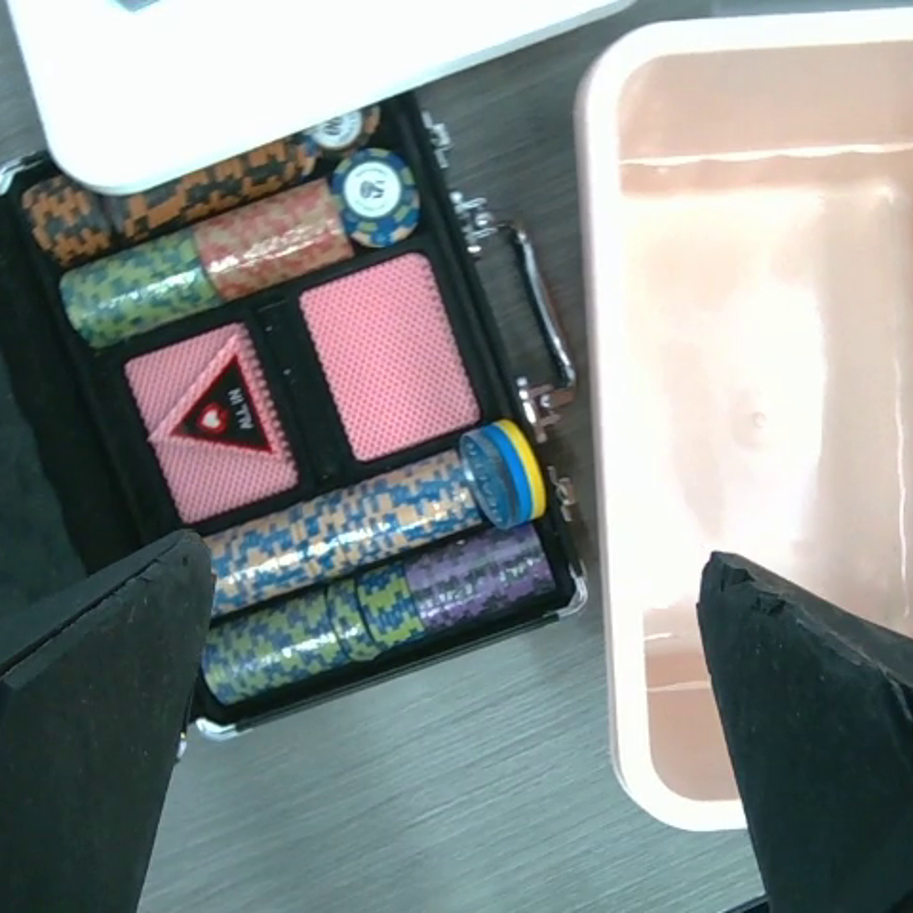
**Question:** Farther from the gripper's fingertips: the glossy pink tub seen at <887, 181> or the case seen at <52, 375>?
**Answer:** The glossy pink tub.

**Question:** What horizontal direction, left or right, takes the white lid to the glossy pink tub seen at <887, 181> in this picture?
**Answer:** Right.

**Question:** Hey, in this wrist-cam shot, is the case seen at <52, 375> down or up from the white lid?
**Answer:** Down.

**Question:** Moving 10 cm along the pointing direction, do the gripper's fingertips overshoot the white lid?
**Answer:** No.

